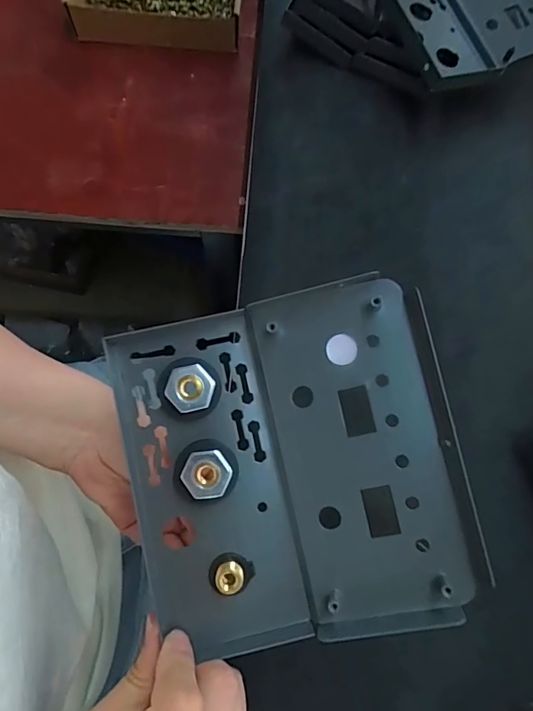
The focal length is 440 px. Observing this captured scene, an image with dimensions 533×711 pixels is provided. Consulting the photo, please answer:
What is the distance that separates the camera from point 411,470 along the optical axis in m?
0.207

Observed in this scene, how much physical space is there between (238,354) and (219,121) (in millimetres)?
329

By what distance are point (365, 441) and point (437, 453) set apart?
3.3 cm

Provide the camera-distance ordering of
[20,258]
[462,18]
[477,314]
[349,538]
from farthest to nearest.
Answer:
[20,258], [462,18], [477,314], [349,538]

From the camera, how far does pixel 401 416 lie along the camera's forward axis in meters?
0.211

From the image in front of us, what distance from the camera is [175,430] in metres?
0.225

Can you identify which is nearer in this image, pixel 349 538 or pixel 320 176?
pixel 349 538

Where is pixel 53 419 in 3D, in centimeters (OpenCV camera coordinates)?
(-12.4, 3.8, 26.0)

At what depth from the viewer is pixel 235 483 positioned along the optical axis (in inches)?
8.73

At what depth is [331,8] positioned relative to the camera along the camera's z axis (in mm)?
392

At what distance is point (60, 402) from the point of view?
264 millimetres

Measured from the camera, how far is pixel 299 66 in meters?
0.417

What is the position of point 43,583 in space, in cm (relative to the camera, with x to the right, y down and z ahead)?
(-11.8, 12.1, 23.4)

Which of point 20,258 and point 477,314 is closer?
point 477,314

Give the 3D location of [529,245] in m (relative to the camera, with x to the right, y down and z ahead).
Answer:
(0.218, -0.091, 0.369)

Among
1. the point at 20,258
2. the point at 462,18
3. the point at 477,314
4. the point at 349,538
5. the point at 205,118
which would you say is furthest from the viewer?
the point at 20,258

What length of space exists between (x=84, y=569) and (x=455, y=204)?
1.324 ft

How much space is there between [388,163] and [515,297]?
0.153 meters

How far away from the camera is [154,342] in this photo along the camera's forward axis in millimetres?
232

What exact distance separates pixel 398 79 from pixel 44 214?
34.9 cm

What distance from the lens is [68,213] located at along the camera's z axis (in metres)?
0.425

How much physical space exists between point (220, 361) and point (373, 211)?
0.707 ft

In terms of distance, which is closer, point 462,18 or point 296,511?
point 296,511
